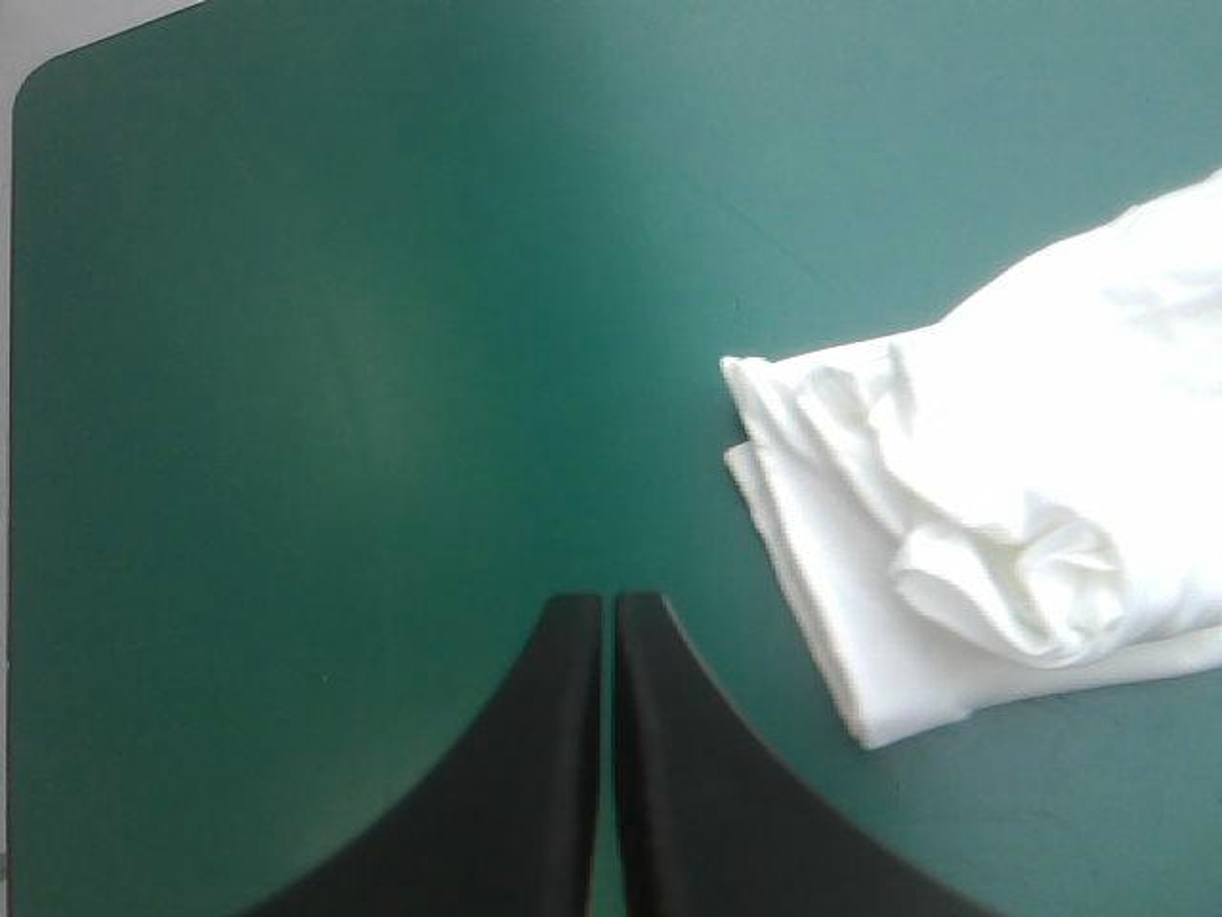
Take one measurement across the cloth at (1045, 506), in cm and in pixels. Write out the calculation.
True size ≈ 16.6 cm
Endpoints: (967, 300), (1111, 682)
Size in pixels = √((1111 - 967)² + (682 - 300)²) = 408 px
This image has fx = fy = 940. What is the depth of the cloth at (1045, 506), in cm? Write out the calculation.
Depth = focal length · true size / size in pixels = 940 · 16.6 / 408 = 38.2 cm
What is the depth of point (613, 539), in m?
0.422
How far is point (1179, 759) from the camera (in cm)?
34.7
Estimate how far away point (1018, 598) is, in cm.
37.4
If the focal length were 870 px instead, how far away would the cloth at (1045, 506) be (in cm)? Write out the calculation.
Depth = focal length · true size / size in pixels = 870 · 16.6 / 408 = 35.4 cm
